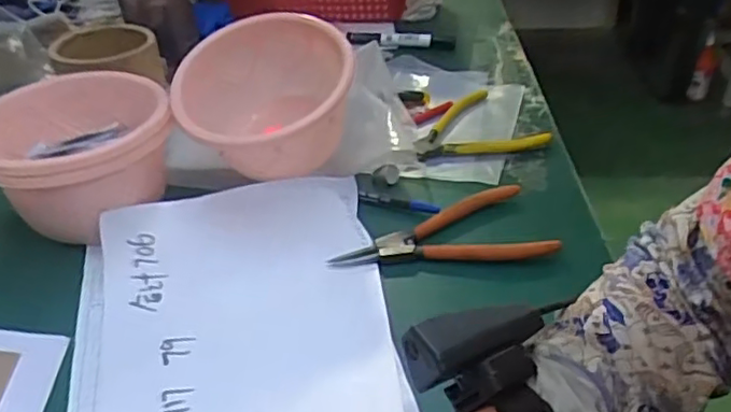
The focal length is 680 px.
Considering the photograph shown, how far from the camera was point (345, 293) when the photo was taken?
513mm

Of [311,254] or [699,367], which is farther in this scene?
[311,254]

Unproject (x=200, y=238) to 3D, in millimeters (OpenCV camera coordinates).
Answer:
(-133, 26, 559)

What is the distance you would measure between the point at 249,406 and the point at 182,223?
19.3 centimetres

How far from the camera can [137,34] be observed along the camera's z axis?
2.384 feet

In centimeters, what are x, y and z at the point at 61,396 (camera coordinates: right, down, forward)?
(-19.5, 12.3, 45.0)

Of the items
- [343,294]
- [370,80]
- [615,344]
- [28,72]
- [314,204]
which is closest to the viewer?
[615,344]

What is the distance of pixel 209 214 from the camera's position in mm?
576

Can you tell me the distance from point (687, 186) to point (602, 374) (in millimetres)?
2039

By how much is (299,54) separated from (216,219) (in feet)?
0.57

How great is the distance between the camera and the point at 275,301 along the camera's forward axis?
511mm

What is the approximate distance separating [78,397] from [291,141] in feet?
0.77

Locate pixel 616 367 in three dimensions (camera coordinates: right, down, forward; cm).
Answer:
(13.4, 8.6, 35.5)

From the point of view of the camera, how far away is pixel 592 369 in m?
0.35

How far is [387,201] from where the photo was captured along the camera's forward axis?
593mm

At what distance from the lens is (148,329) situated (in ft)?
1.62

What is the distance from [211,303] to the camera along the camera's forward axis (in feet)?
1.67

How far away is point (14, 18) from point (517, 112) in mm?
595

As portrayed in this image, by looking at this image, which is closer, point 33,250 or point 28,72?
point 33,250

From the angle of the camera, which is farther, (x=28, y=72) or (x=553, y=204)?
(x=28, y=72)

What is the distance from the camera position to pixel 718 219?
1.134ft

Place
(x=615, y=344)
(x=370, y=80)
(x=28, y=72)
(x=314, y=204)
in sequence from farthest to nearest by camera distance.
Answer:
(x=28, y=72) > (x=370, y=80) > (x=314, y=204) > (x=615, y=344)

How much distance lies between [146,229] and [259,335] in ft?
0.48
